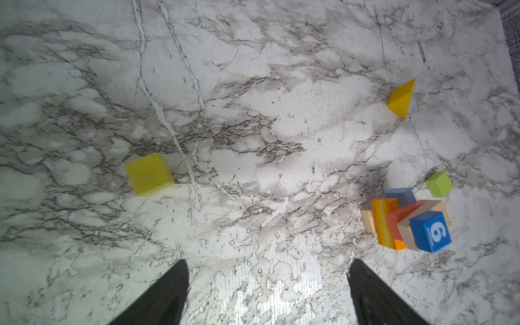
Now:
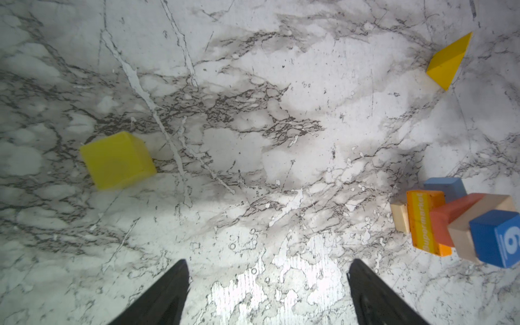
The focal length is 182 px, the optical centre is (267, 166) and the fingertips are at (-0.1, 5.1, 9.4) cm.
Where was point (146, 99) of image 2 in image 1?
[169, 128]
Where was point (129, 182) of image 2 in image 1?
[154, 191]
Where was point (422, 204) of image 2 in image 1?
[382, 209]
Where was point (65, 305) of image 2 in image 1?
[100, 287]
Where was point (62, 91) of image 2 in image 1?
[107, 122]
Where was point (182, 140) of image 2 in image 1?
[194, 158]
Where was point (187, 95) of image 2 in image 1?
[199, 125]
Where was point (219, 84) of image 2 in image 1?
[224, 116]
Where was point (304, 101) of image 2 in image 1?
[289, 128]
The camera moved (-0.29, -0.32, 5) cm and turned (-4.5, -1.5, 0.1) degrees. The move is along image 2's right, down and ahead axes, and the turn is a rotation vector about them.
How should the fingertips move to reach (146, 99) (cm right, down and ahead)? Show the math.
Match in image 1: (169, 128)
Lens distortion: small
Corrected for the turn = (169, 128) rotated by (4.5, 1.5, -0.1) degrees = (173, 114)
Shift in x = 173 - 146 = 27 px
Pixels from centre = 173 - 267 = -94 px
Depth = (focal length × move right - pixels from centre × move ahead) / shift = (182 × (-0.29) - (-94) × 5) / 27 = (-52.78 - (-470)) / 27 = 417.22 / 27 = 15.5 cm
Right of the camera ≈ -10.4 cm
Down from the camera ≈ -5.3 cm
From the fingertips = (right, down, depth) - fingertips = (-10.4, -5.3, 15.5) - (-0.1, 5.1, 9.4) = (-10.3, -10.4, 6.1) cm
Would closing now pinch that exact spot? no
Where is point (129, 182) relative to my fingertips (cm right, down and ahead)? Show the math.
Match in image 1: (154, 191)
Lens distortion: small
Corrected for the turn = (154, 191) rotated by (4.5, 1.5, -0.1) degrees = (161, 176)
Shift in x = 161 - 129 = 32 px
Pixels from centre = 161 - 267 = -106 px
Depth = (focal length × move right - pixels from centre × move ahead) / shift = (182 × (-0.29) - (-106) × 5) / 32 = (-52.78 - (-530)) / 32 = 477.22 / 32 = 14.9 cm
Right of the camera ≈ -11.4 cm
Down from the camera ≈ 1.2 cm
From the fingertips = (right, down, depth) - fingertips = (-11.4, 1.2, 14.9) - (-0.1, 5.1, 9.4) = (-11.3, -3.9, 5.5) cm
Would closing now pinch that exact spot? no
